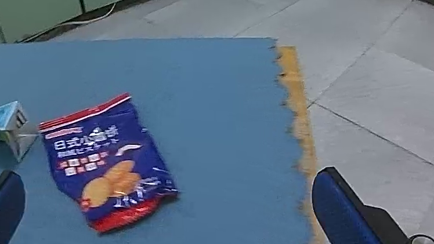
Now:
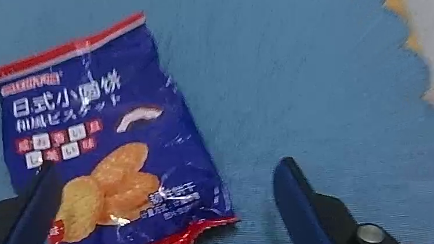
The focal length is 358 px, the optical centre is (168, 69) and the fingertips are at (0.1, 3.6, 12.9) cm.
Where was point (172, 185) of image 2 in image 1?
[146, 177]
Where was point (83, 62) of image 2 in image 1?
[94, 120]
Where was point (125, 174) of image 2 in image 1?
[122, 174]
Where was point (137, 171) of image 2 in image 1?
[128, 172]
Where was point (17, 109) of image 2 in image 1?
[57, 146]
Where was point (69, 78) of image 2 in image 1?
[87, 129]
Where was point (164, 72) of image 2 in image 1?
[141, 125]
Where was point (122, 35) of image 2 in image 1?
[116, 105]
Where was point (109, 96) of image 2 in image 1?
[111, 139]
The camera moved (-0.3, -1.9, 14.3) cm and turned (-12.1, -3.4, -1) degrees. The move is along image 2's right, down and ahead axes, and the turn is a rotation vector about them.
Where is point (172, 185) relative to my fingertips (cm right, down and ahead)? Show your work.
Same point in image 1: (146, 177)
Lens distortion: small
Corrected for the turn = (146, 177) rotated by (12.1, 3.4, 1) degrees = (167, 98)
Disparity in y = 98 - 185 = -87 px
Pixels from centre = 98 - 69 = 29 px
Depth = (focal length * move down - pixels from centre * move ahead) / disparity = (358 * (-1.9) - 29 * 14.3) / (-87) = (-680.2 - 414.7) / (-87) = -1094.9 / (-87) = 12.6 cm
Right of the camera = (x - centre x) * depth / focal length = (172 - 168) * 12.6 / 358 = 0.1 cm
Down from the camera = (y - centre y) * depth / focal length = (185 - 69) * 12.6 / 358 = 4.1 cm
From the fingertips = (right, down, depth) - fingertips = (0.1, 4.1, 12.6) - (0.1, 3.6, 12.9) = (0.0, 0.5, -0.3) cm
If I closed now, would that point be between the fingertips? yes
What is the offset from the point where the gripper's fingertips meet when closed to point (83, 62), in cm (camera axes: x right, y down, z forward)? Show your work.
Same point in image 1: (94, 120)
Lens distortion: small
Corrected for the turn = (94, 120) rotated by (12.1, 3.4, 1) degrees = (116, 43)
Disparity in x = 116 - 83 = 33 px
Pixels from centre = 116 - 168 = -52 px
Depth = (focal length * move right - pixels from centre * move ahead) / disparity = (358 * (-0.3) - (-52) * 14.3) / 33 = (-107.4 - (-743.6)) / 33 = 636.2 / 33 = 19.3 cm
Right of the camera = (x - centre x) * depth / focal length = (83 - 168) * 19.3 / 358 = -4.6 cm
Down from the camera = (y - centre y) * depth / focal length = (62 - 69) * 19.3 / 358 = -0.4 cm
From the fingertips = (right, down, depth) - fingertips = (-4.6, -0.4, 19.3) - (0.1, 3.6, 12.9) = (-4.7, -4.0, 6.4) cm
If I closed now, would that point be between the fingertips? no
